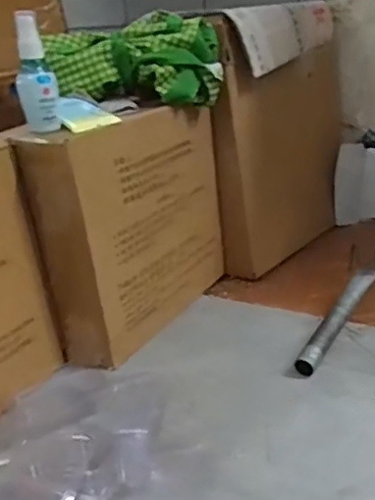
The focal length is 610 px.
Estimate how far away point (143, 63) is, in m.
0.725
